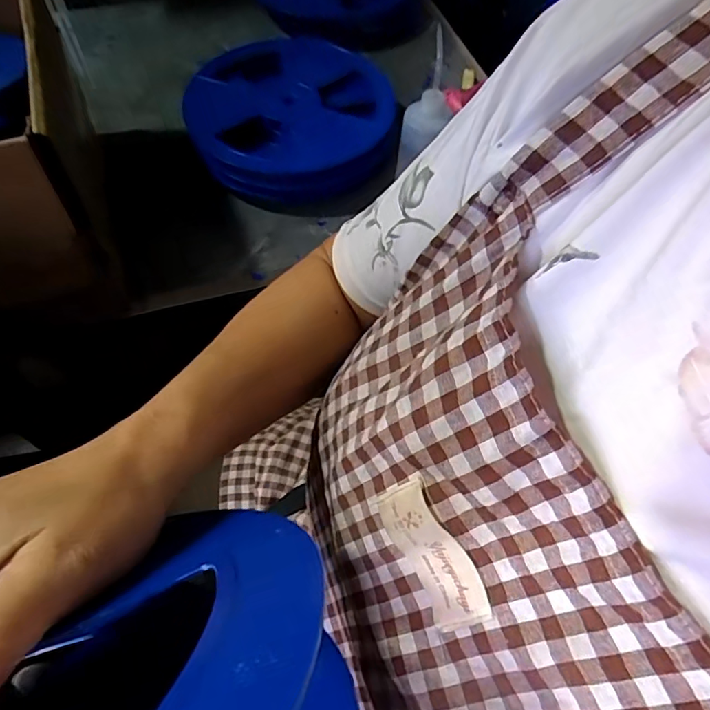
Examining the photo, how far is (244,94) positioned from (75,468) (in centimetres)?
78.2

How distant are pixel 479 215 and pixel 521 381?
89mm

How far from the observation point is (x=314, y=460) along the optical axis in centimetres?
31.3

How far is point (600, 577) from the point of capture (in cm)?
17.0

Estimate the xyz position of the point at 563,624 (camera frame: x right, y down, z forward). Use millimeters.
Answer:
(73, 95, 183)

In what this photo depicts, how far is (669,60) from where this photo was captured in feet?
0.61

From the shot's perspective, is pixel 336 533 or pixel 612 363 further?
pixel 336 533

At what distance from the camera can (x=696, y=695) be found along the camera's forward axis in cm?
15.0

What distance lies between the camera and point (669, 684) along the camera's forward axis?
156 mm

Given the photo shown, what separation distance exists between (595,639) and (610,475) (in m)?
0.06

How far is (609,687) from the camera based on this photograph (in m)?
0.17

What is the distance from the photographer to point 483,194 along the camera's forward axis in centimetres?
22.1

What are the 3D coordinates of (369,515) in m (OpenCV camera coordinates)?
(0.006, 0.075, 0.242)

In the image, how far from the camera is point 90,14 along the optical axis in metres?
1.13

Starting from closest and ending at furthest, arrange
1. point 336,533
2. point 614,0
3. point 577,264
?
point 577,264 → point 614,0 → point 336,533

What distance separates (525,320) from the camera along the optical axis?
20.0cm

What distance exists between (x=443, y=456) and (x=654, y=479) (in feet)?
0.23

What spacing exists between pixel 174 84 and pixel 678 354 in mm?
1136

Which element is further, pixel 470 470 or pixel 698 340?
pixel 470 470

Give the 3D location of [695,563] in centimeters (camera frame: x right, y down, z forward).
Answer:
(9.9, 6.1, 15.3)

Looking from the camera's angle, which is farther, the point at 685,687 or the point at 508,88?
the point at 508,88

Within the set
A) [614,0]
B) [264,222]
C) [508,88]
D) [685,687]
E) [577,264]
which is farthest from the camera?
[264,222]

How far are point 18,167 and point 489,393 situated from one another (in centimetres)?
51.4
